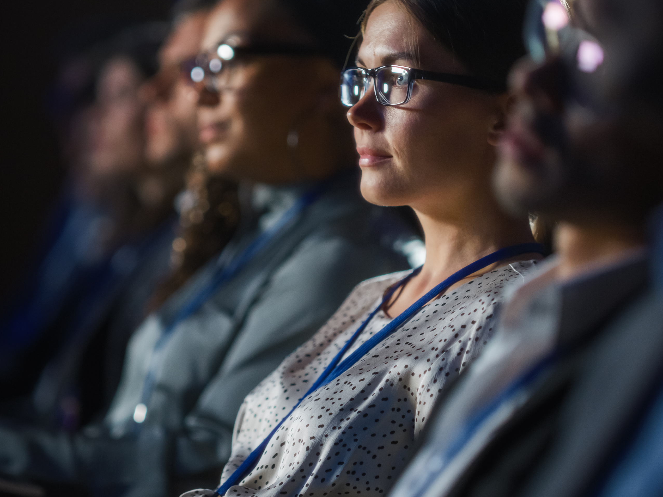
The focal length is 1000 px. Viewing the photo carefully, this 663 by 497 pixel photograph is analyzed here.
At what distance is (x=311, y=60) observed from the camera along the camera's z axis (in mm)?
1807

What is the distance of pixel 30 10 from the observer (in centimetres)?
492

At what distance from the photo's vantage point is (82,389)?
267cm

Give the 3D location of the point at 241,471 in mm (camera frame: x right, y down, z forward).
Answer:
(-108, 268, 1188)

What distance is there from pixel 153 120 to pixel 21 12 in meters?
2.14

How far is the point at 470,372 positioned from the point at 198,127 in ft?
4.23

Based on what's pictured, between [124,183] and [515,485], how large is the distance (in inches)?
133

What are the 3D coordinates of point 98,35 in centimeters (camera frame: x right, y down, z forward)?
(-99, -91, 418)

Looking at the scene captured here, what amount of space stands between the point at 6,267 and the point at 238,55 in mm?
3605

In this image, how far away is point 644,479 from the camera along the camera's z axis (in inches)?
24.6

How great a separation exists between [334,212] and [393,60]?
577mm

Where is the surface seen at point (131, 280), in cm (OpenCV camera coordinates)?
(-61, 10, 302)

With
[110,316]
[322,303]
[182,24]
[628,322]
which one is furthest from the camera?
[110,316]

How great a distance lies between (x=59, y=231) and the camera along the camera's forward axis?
4.99 metres

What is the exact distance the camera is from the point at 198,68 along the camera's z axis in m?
1.94

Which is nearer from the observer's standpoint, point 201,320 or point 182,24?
point 201,320

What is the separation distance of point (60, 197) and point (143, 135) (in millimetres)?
1598

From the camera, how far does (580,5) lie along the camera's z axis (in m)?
0.80

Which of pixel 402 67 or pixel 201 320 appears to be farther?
pixel 201 320

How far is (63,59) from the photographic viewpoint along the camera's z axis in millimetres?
4876

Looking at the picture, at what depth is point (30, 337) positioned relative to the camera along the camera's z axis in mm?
3497

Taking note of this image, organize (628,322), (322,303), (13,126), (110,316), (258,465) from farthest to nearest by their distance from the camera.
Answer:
(13,126) → (110,316) → (322,303) → (258,465) → (628,322)

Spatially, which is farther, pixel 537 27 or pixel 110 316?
pixel 110 316
